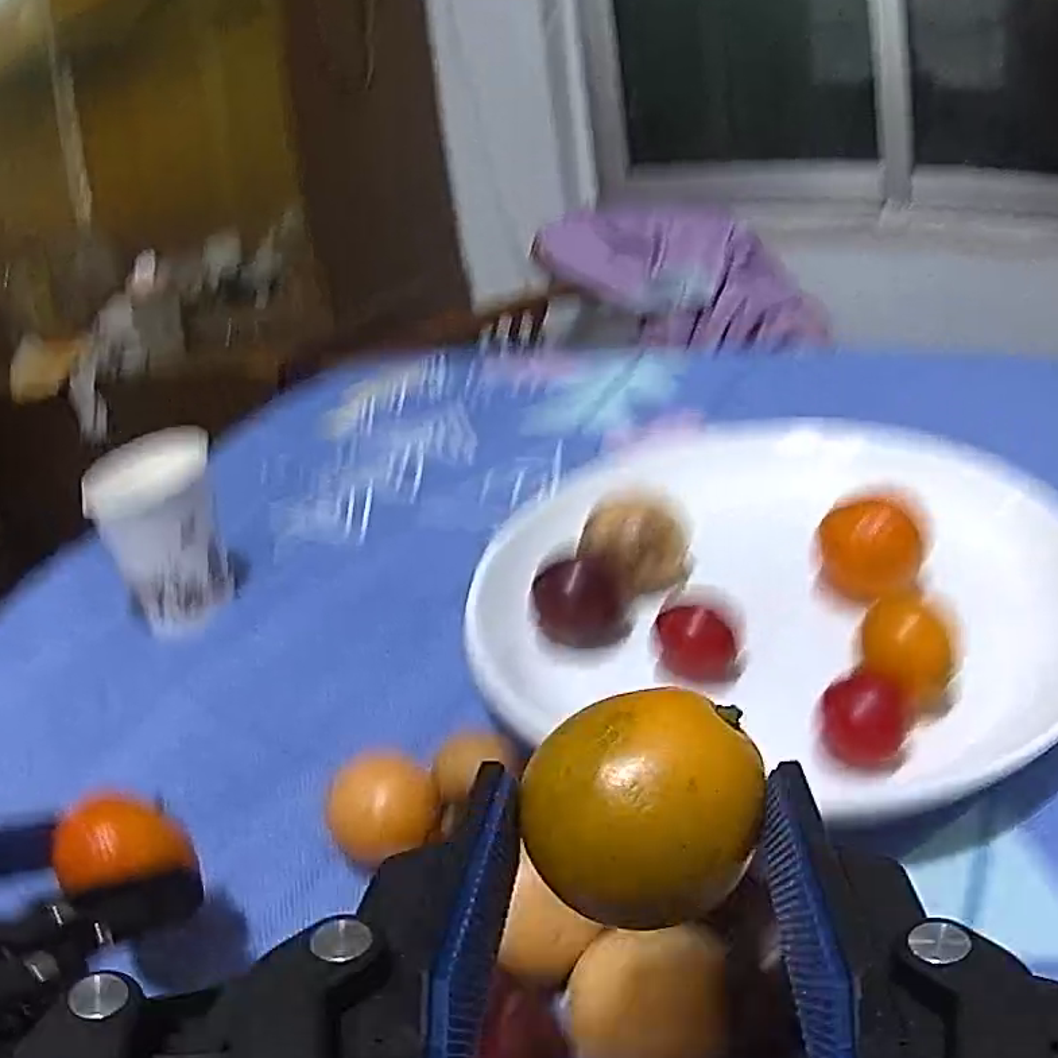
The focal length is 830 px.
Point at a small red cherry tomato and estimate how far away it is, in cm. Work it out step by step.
Pixel: (859, 712)
Edge pixels: (848, 764), (877, 676)
Apparent size = sqrt((877 - 848)**2 + (764 - 676)**2) = 93 px
True size ~ 2.9 cm
Distance from the camera = focal length * true size / apparent size = 830 * 2.9 / 93 = 25.9 cm
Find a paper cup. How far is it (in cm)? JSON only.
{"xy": [148, 499], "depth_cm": 34.7}
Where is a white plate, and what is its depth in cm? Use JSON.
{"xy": [1031, 584], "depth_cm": 32.6}
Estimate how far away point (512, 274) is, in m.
1.504
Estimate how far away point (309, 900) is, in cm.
24.2
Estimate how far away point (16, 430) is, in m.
1.321
